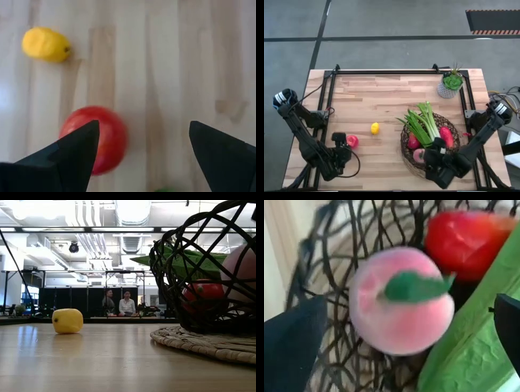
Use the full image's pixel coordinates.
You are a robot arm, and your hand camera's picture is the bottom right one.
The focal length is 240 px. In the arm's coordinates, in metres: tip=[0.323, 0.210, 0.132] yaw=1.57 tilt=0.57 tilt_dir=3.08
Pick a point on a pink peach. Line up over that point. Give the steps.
Pink peach: at (401, 309)
Spot straight below the gripper: (407, 312)
Offset right in the picture ≈ -0.004 m
Offset up in the picture ≈ 0.002 m
Picture right, in the arm's axes = (cos(yaw), sin(yaw)) = (cos(1.57), sin(1.57)) = (0.001, 1.000)
Picture up, in the arm's axes = (-sin(yaw), cos(yaw)) = (-1.000, 0.001)
Move = offset right × picture right + offset up × picture up = -0.004 × (0.001, 1.000) + 0.002 × (-1.000, 0.001) = (-0.002, -0.004) m
Goal = tip + move = (0.323, 0.210) + (-0.002, -0.004) = (0.321, 0.206) m
Length of the move = √((-0.002)² + (-0.004)²) = 0.004 m
Lined up before moving (within 0.02 m)? 0.004 < 0.02, so yes
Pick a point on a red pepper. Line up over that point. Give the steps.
Red pepper: at (471, 243)
Spot straight below the gripper: (407, 312)
Offset right in the picture ≈ 0.056 m
Offset up in the picture ≈ 0.057 m
Picture right, in the arm's axes = (cos(yaw), sin(yaw)) = (cos(1.57), sin(1.57)) = (0.001, 1.000)
Picture up, in the arm's axes = (-sin(yaw), cos(yaw)) = (-1.000, 0.001)
Move = offset right × picture right + offset up × picture up = 0.056 × (0.001, 1.000) + 0.057 × (-1.000, 0.001) = (-0.057, 0.056) m
Goal = tip + move = (0.323, 0.210) + (-0.057, 0.056) = (0.266, 0.266) m
Length of the move = √((-0.057)² + 0.056²) = 0.080 m
Lined up before moving (within 0.02 m)? 0.080 ≥ 0.02, so no
